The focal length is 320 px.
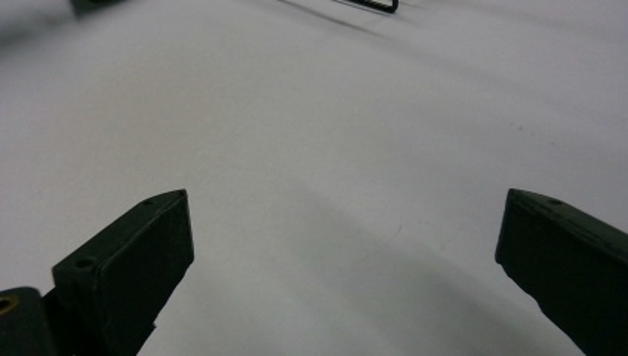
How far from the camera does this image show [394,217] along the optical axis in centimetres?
14.3

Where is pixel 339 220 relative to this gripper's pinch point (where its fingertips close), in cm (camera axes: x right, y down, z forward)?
(0.3, 1.3, 3.5)

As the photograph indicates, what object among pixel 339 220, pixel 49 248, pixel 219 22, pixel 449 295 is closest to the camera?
pixel 449 295

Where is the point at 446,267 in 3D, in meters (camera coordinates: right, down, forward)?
(0.053, 0.036, 0.127)

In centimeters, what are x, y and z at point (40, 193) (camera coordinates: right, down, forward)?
(-16.9, 1.0, 19.8)

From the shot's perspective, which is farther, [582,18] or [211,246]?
[582,18]

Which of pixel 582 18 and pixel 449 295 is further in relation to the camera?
pixel 582 18

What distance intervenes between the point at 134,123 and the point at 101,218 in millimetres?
72

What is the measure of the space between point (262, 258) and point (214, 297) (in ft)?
0.086

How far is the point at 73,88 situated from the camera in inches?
10.26

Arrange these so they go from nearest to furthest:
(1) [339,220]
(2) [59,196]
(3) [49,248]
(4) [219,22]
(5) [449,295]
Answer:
(5) [449,295]
(1) [339,220]
(3) [49,248]
(2) [59,196]
(4) [219,22]

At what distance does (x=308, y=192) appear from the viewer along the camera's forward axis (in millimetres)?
160

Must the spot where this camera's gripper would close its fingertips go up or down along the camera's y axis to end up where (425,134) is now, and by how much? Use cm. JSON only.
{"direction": "up", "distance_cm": 2.9}

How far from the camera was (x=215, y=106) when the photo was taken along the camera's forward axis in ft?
0.694

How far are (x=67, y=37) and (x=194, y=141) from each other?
241 millimetres

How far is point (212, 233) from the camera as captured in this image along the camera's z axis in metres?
0.157

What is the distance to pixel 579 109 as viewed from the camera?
15.6cm

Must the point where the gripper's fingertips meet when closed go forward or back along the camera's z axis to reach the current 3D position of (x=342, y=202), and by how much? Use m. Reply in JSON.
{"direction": "forward", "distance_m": 0.040}

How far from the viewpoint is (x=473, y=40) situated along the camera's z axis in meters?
0.199

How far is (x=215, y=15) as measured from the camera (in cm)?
28.2

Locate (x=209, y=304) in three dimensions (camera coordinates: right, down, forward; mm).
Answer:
(-44, 54, 137)

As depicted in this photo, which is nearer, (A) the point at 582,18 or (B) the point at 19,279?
(B) the point at 19,279

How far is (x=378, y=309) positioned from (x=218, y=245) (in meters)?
0.078

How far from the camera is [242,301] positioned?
0.135m

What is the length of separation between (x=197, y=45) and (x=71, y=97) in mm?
107

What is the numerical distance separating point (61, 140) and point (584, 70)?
32.7cm

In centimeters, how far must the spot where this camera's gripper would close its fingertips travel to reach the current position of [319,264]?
4.0
